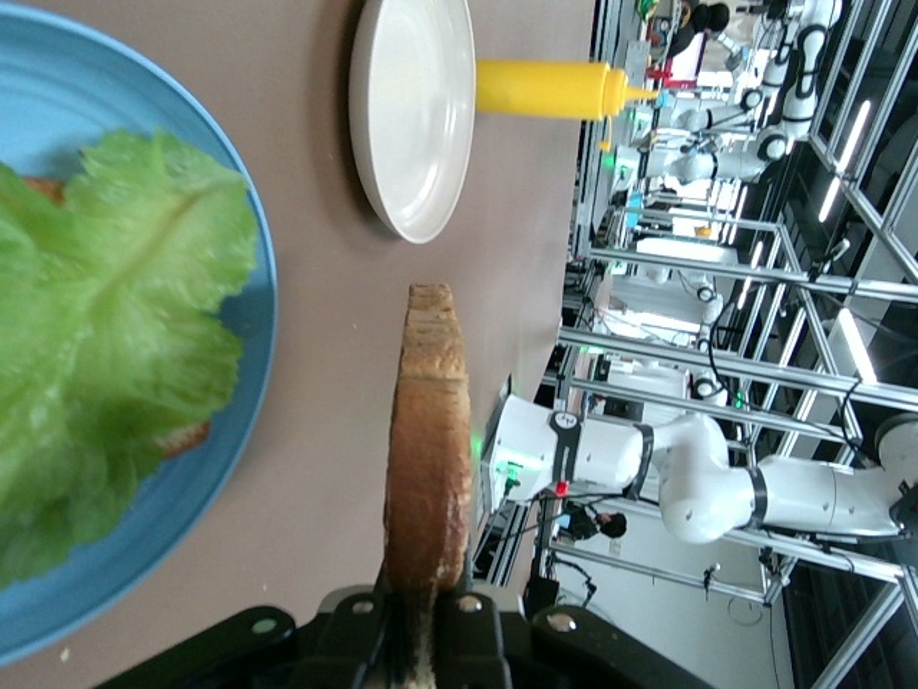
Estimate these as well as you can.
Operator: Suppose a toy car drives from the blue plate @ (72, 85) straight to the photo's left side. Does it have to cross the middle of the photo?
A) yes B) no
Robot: B
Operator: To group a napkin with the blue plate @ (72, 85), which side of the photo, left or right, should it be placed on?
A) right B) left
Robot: B
